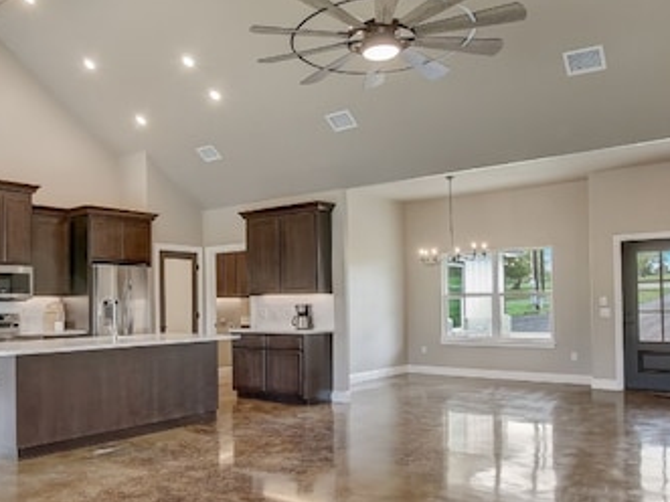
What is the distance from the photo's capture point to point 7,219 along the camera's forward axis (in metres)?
7.43

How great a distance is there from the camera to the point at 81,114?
28.7 feet

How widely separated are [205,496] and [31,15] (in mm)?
5869

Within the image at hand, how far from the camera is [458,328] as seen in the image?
11.3m

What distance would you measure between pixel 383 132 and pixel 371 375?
14.4 feet

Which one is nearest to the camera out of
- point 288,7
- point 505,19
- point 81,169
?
point 505,19

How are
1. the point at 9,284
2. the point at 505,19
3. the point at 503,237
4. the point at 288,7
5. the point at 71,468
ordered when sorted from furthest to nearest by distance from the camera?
1. the point at 503,237
2. the point at 9,284
3. the point at 288,7
4. the point at 71,468
5. the point at 505,19

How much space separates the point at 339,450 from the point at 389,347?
5.49m

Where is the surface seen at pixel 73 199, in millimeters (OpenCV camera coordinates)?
(-3565, -704, 8752)

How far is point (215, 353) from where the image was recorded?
22.8 feet

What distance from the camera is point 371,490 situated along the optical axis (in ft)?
14.4

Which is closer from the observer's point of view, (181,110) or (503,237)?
(181,110)

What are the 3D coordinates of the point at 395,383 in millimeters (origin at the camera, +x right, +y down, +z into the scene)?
(873, 1996, 10061)

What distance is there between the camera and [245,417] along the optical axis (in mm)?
7128

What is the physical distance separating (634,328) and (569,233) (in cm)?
162

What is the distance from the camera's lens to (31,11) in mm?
7213

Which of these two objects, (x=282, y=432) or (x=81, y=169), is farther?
(x=81, y=169)

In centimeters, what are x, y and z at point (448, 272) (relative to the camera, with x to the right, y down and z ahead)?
(181, 37, 1131)

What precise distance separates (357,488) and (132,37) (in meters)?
5.23

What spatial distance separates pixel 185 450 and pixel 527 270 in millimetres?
6807

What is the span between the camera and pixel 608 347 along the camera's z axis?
372 inches

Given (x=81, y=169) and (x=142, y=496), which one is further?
(x=81, y=169)

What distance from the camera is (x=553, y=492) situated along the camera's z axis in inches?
176
